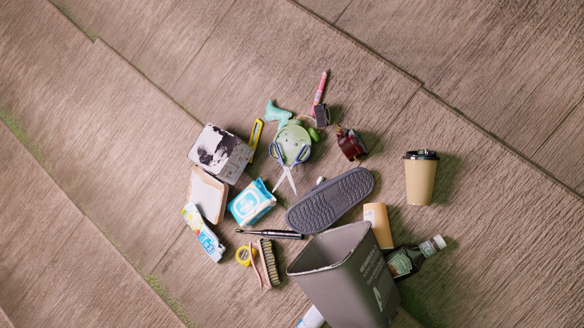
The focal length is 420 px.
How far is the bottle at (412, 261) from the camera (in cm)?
109.2
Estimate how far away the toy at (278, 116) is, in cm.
125.9
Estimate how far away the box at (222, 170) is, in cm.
124.5
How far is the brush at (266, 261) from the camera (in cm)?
120.3
